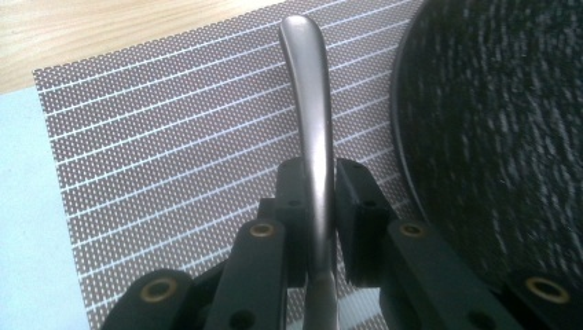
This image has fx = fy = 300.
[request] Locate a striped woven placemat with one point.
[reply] (172,150)
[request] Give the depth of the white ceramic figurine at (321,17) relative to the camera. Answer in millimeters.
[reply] no white ceramic figurine in view
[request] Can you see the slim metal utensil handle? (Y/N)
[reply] Y
